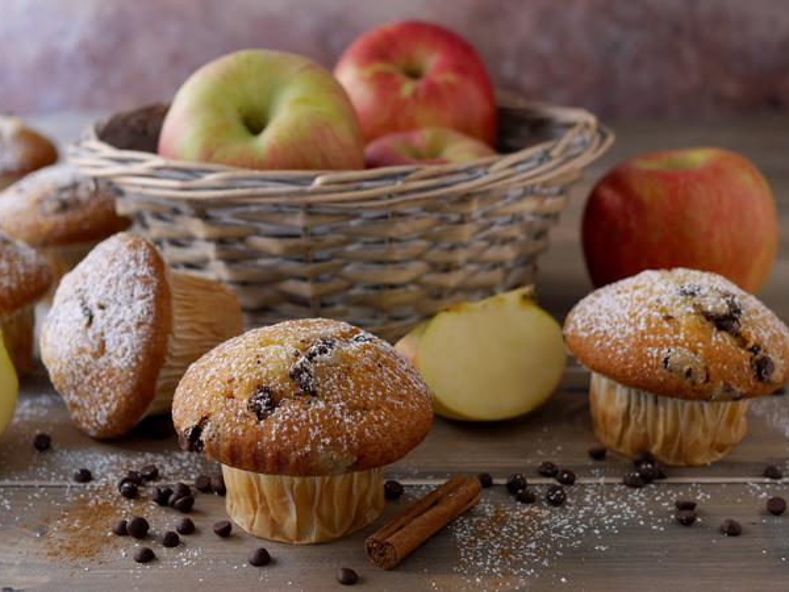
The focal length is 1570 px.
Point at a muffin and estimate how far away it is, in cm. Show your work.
Position in the image: (301, 424)
Edge pixels: (172, 421), (430, 424)
Span in the image = sqrt((430 - 172)**2 + (424 - 421)**2) = 258 px
True span ~ 7.6 cm
Depth = focal length * true span / span in the image = 1570 * 7.6 / 258 = 46.2 cm
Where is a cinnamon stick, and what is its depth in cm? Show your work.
Position in the image: (421, 521)
Edge pixels: (370, 559), (478, 482)
Span in the image = sqrt((478 - 370)**2 + (559 - 482)**2) = 133 px
True span ~ 4.0 cm
Depth = focal length * true span / span in the image = 1570 * 4.0 / 133 = 47.2 cm
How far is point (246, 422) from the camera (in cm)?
45.3
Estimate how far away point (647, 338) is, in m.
0.495
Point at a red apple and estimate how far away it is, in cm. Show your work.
Position in the image: (263, 116)
Edge pixels: (168, 111), (355, 121)
Span in the image = sqrt((355 - 168)**2 + (121 - 111)**2) = 187 px
True span ~ 7.0 cm
Depth = focal length * true span / span in the image = 1570 * 7.0 / 187 = 58.8 cm
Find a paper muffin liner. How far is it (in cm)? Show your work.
Position in the image: (303, 504)
Edge pixels: (226, 504), (383, 503)
Span in the image = sqrt((383 - 226)**2 + (504 - 503)**2) = 157 px
True span ~ 4.7 cm
Depth = focal length * true span / span in the image = 1570 * 4.7 / 157 = 47.0 cm
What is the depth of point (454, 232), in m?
0.564
